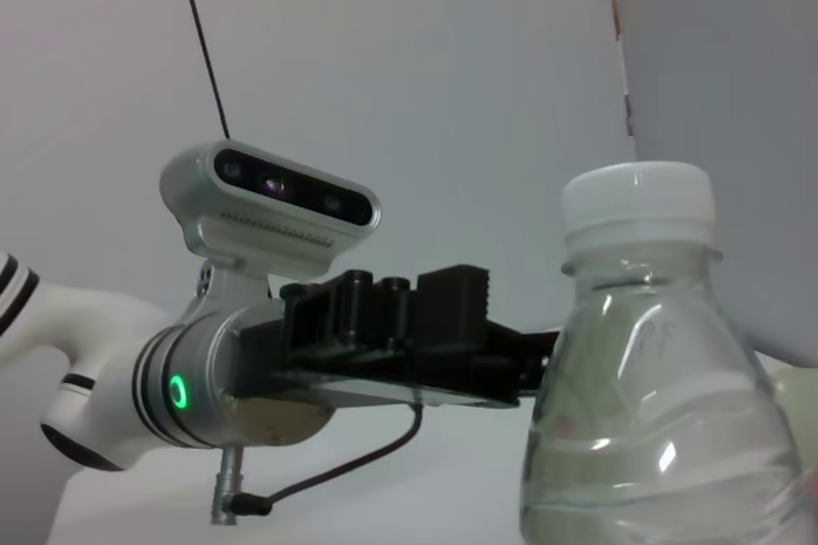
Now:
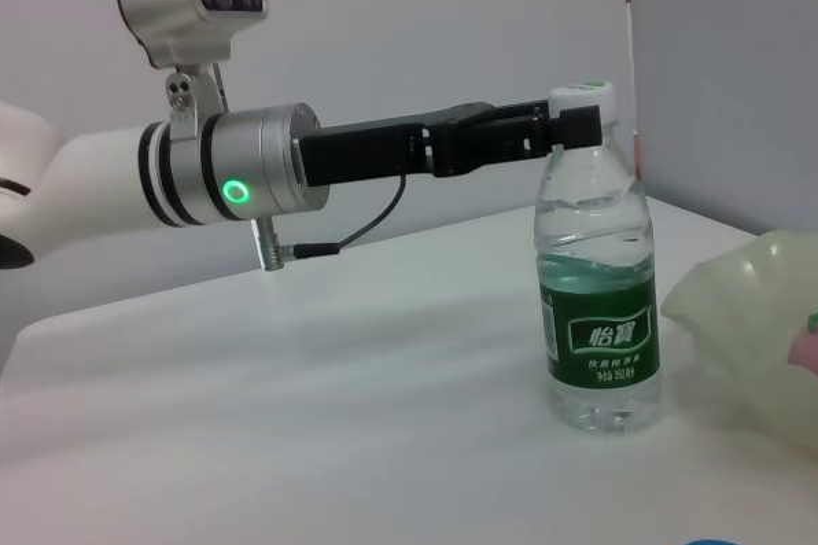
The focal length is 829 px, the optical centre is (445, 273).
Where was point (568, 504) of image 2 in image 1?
out of view
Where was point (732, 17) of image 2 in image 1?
[729, 152]
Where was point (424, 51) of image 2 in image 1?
[442, 191]
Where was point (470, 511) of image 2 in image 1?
out of view
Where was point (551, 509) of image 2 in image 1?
out of view
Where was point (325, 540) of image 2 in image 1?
out of view
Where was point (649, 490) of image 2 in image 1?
out of view
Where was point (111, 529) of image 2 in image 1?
out of view
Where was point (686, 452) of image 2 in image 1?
out of view
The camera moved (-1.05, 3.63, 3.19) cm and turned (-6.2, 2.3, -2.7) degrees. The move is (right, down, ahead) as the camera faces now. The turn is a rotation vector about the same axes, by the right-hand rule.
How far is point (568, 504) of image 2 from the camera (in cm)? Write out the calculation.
In image 1: out of view, so can't triangulate
Depth ≈ 38.7 cm
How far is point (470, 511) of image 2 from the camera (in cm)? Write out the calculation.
In image 1: out of view, so can't triangulate
Depth ≈ 39.2 cm
